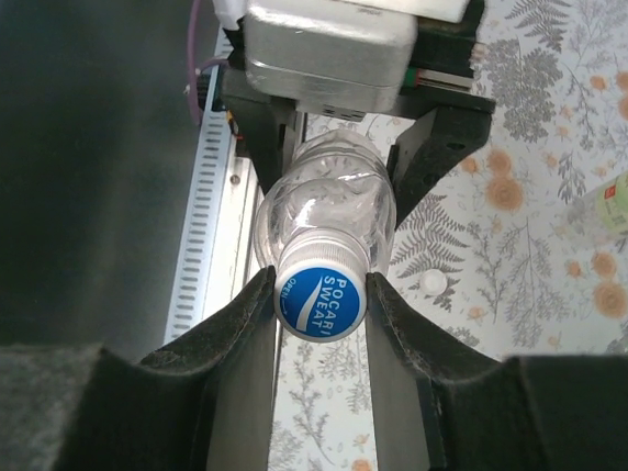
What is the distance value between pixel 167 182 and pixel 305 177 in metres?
0.40

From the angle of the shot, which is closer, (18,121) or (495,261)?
(495,261)

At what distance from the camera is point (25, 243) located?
20.72 inches

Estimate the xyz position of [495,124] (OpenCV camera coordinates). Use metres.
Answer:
(0.237, -0.145, 0.550)

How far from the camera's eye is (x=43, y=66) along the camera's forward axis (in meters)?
0.58

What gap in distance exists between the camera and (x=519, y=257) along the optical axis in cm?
50.9

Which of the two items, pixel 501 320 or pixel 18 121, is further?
pixel 18 121

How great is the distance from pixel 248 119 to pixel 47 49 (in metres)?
0.57

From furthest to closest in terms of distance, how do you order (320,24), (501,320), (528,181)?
(528,181)
(501,320)
(320,24)

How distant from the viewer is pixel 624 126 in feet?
1.79

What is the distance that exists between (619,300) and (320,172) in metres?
0.48

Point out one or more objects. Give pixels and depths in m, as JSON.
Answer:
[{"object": "blue-topped white screw cap", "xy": [321, 298], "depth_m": 0.134}]

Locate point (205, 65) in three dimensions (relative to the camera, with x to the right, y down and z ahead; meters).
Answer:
(-0.144, -0.227, 0.572)

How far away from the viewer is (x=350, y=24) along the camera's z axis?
10.0cm

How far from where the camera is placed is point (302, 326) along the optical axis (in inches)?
3.73

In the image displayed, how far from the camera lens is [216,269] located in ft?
1.69

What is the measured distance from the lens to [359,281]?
0.442ft

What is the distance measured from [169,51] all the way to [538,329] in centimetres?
58.9
